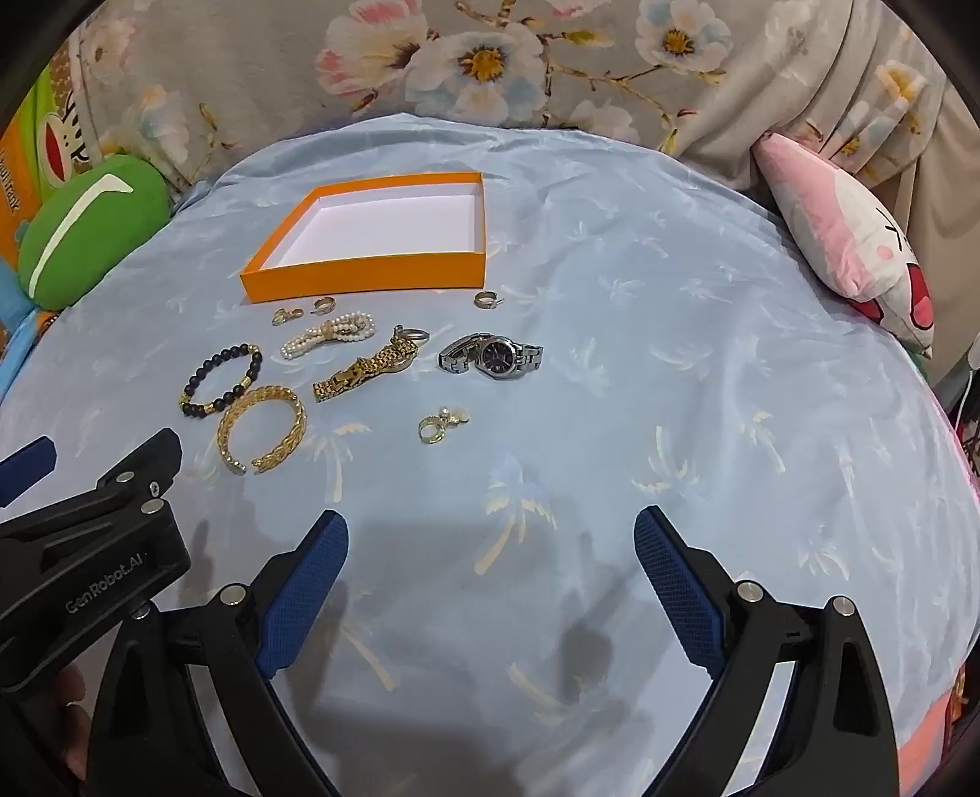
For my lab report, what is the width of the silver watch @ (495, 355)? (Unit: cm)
2.3 centimeters

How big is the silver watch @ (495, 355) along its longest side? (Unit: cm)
5.9 centimeters

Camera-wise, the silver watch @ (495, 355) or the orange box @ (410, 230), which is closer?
The silver watch

